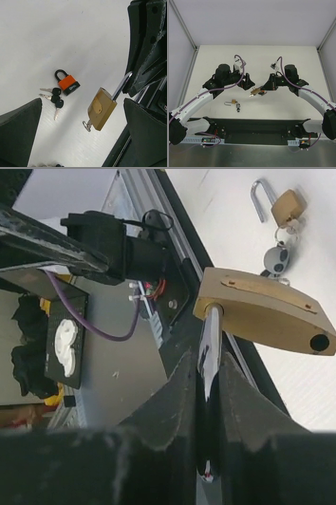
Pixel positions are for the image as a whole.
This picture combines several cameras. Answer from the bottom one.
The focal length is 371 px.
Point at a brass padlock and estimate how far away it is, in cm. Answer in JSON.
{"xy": [268, 312], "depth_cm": 15.9}
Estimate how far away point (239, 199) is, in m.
0.44
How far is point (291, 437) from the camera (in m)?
0.03
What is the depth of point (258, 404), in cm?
9.0
